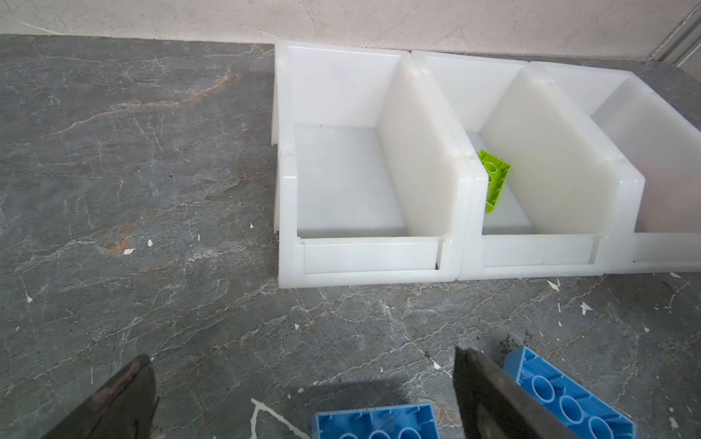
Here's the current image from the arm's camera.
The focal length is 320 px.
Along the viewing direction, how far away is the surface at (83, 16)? 33.3 centimetres.
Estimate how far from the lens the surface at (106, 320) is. The depth is 18.7 centimetres.
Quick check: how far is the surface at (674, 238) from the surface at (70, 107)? roughly 51.4 centimetres
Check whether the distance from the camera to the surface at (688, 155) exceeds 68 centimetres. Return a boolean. False
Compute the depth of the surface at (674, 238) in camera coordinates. Maybe 28.1 centimetres.
